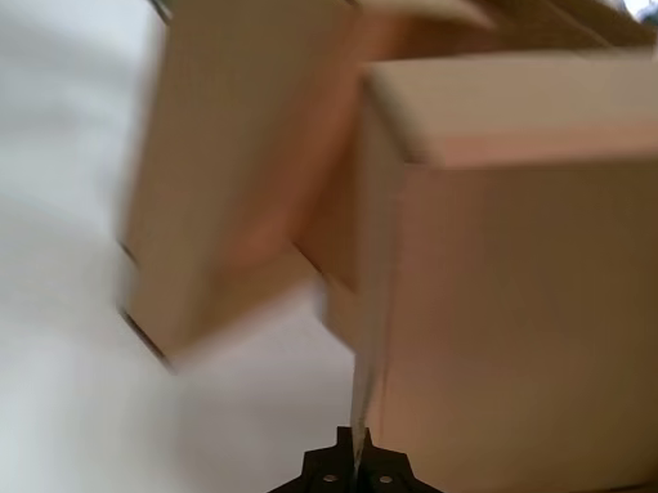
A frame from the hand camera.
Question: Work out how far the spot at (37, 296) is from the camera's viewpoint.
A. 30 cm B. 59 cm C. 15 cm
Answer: A

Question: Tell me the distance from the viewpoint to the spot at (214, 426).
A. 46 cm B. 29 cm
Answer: B

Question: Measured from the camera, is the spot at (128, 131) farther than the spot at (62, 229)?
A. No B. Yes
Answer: B

